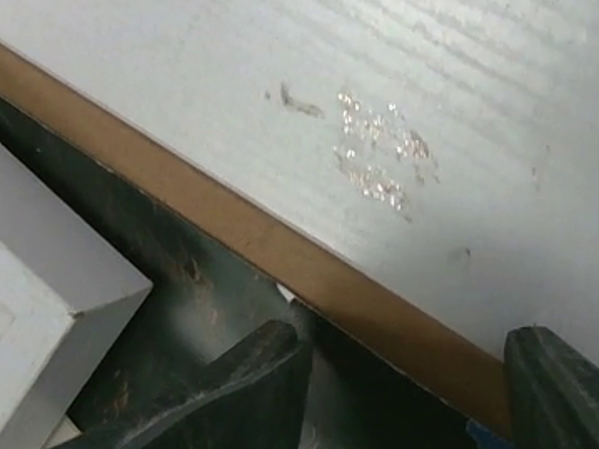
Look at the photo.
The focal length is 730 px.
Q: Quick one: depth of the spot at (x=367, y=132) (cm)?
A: 14.7 centimetres or so.
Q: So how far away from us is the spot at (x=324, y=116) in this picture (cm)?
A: Around 15.0 centimetres.
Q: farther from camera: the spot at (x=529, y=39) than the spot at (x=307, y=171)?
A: no
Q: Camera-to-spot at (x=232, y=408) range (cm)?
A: Its depth is about 9.8 centimetres.
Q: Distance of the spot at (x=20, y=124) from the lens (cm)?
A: It's roughly 17.8 centimetres from the lens.
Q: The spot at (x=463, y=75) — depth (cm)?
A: Around 13.7 centimetres.
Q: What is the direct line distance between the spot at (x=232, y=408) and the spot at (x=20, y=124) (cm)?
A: roughly 10.7 centimetres
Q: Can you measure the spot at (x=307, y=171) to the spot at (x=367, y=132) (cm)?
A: Best guess: 1.5 centimetres.
